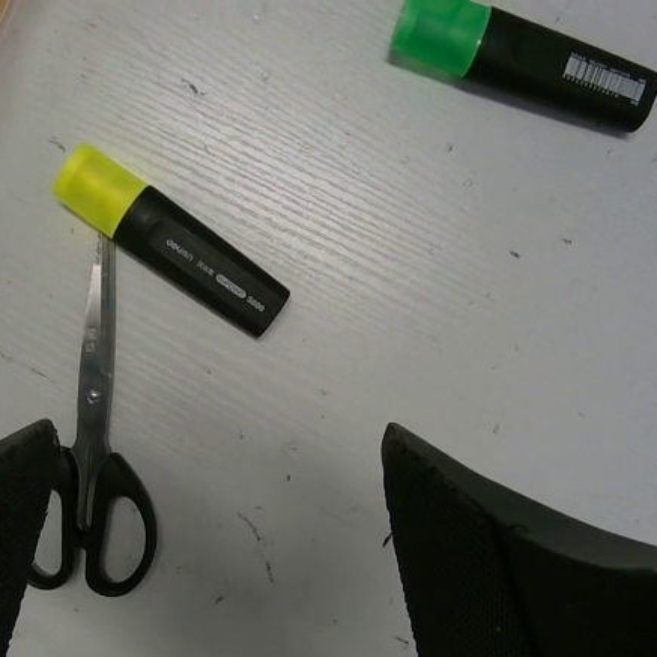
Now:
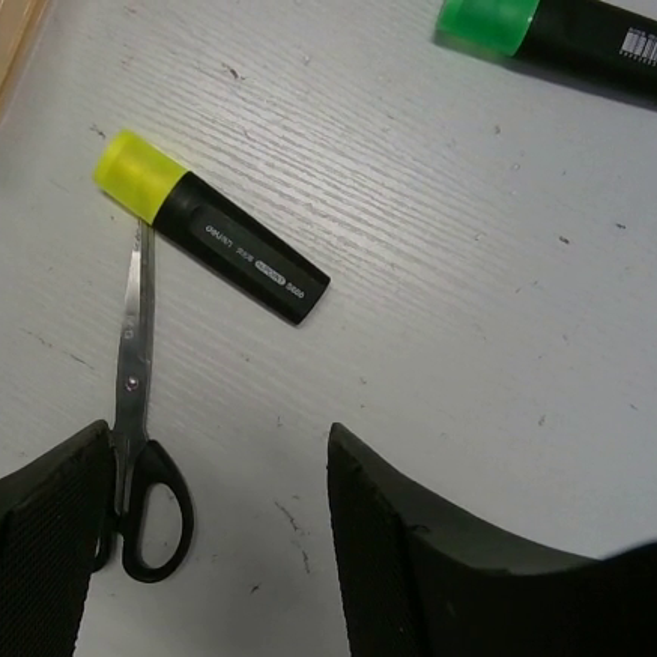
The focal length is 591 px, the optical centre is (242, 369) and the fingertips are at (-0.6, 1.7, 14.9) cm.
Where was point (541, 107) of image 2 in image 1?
[491, 126]
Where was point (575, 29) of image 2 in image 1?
[521, 52]
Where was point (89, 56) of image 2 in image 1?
[47, 69]
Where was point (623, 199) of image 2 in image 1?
[569, 215]
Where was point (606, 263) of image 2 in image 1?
[554, 277]
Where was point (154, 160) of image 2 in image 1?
[114, 174]
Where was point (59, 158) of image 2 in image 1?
[17, 171]
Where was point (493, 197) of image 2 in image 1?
[447, 212]
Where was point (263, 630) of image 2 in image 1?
[228, 641]
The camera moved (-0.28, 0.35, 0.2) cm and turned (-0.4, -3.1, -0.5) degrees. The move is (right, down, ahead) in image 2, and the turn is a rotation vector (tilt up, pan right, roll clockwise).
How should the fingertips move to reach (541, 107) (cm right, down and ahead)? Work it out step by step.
Same point in image 1: (491, 126)
Lens distortion: too large to triangulate
Depth by eye ≈ 23.2 cm
Right of the camera ≈ 11.9 cm
Down from the camera ≈ -10.5 cm
From the fingertips = (right, down, depth) - fingertips = (11.9, -10.5, 23.2) - (-0.6, 1.7, 14.9) = (12.5, -12.2, 8.3) cm
Between the fingers? no
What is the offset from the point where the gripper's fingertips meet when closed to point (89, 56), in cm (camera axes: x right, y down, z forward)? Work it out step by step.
Same point in image 1: (47, 69)
Lens distortion: small
Without the rotation = (47, 69) rotated by (0.4, 3.1, 0.5) degrees = (84, 67)
Shift in y = 67 - 56 = 11 px
Pixels from centre = 67 - 369 = -302 px
Depth = (focal length · move down - pixels from centre · move ahead) / shift = (591 · 0.35 - (-302) · 0.2) / 11 = (206.85 - (-60.4)) / 11 = 267.25 / 11 = 24.3 cm
Right of the camera ≈ -6.4 cm
Down from the camera ≈ -13.0 cm
From the fingertips = (right, down, depth) - fingertips = (-6.4, -13.0, 24.3) - (-0.6, 1.7, 14.9) = (-5.8, -14.7, 9.4) cm
Between the fingers? no
